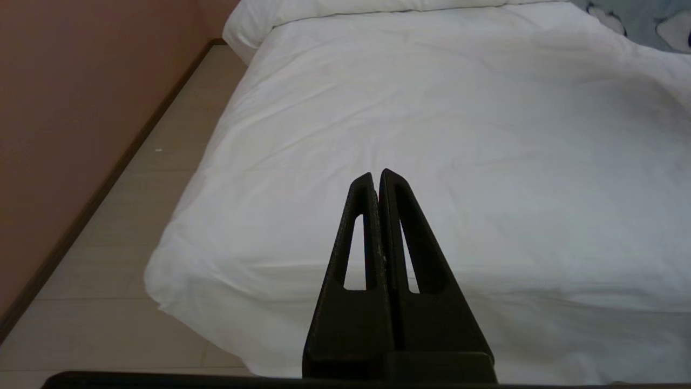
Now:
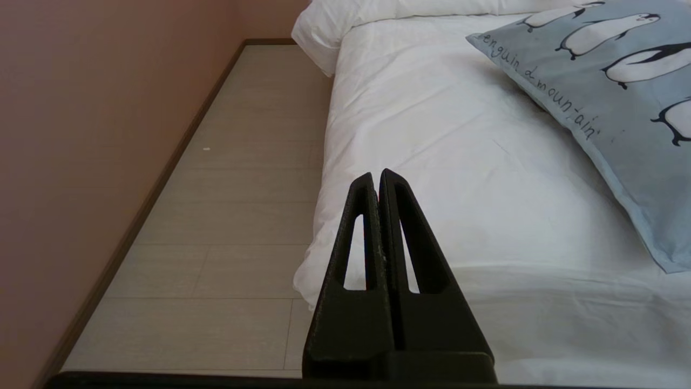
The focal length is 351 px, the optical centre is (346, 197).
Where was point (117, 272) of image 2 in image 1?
[53, 273]
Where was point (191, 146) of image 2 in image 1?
[144, 147]
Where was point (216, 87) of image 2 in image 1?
[176, 88]
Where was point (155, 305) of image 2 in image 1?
[86, 305]
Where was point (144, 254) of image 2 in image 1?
[83, 255]
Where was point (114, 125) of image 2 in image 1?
[48, 128]
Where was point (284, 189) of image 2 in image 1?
hidden
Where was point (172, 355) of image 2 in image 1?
[95, 354]
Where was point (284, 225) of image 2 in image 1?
hidden
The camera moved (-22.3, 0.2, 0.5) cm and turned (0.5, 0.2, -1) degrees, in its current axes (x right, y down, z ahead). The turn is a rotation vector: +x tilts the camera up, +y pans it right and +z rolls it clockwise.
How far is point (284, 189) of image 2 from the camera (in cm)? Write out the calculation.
In image 1: hidden, so can't triangulate
Depth: about 135.3 cm
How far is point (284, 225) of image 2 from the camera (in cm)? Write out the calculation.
In image 1: hidden, so can't triangulate
Depth: about 122.1 cm
